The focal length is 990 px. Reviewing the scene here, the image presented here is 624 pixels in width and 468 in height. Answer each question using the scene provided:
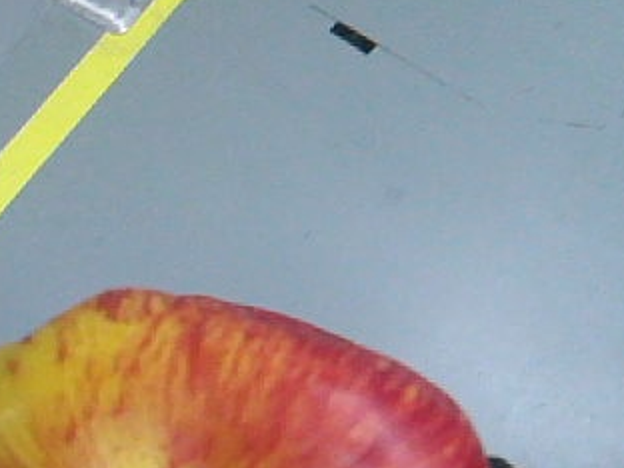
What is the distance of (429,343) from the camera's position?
46.54 inches

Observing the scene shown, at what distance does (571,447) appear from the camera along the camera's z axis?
3.759ft

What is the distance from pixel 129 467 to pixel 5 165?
1.20 m

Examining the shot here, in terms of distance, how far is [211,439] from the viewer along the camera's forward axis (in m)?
0.09

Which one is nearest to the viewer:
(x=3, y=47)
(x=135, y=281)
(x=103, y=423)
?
(x=103, y=423)

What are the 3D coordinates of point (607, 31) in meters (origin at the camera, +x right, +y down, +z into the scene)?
(0.400, -0.278, 1.421)

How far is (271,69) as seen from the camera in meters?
1.33

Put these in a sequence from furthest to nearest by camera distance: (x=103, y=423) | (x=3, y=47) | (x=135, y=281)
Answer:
(x=3, y=47) → (x=135, y=281) → (x=103, y=423)

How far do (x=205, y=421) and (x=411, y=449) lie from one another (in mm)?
20

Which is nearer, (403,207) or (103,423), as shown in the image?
(103,423)

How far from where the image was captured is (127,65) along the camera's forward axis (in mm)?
1314

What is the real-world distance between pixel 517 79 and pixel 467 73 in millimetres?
67

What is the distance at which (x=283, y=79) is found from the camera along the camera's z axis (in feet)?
4.36

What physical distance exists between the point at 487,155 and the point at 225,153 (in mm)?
339

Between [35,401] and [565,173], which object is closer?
[35,401]

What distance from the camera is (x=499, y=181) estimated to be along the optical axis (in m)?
1.29

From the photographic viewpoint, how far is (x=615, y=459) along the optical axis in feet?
3.76

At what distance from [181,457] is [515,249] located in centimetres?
119.0

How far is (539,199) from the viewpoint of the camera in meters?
1.29

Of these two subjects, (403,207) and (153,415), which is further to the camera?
(403,207)

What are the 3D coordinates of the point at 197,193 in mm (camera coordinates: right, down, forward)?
(-145, -53, 1237)

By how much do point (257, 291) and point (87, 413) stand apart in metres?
1.10

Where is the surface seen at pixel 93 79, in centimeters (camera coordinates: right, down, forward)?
(-29.2, -20.8, 129.8)
